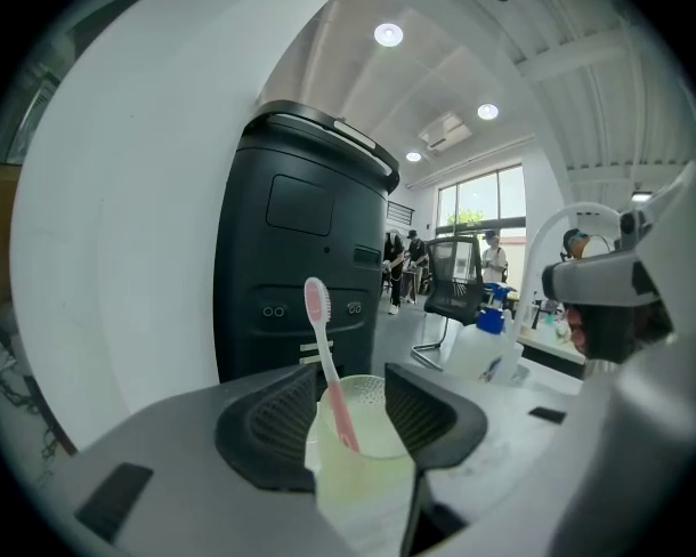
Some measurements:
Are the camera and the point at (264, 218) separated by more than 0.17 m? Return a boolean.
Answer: True
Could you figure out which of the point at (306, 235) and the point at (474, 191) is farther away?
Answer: point at (474, 191)
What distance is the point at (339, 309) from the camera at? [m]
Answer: 0.47
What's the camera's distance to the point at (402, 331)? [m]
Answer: 2.10
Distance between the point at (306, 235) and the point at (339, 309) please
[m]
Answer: 0.22
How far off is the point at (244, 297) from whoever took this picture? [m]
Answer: 0.34
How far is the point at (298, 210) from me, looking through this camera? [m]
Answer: 0.37
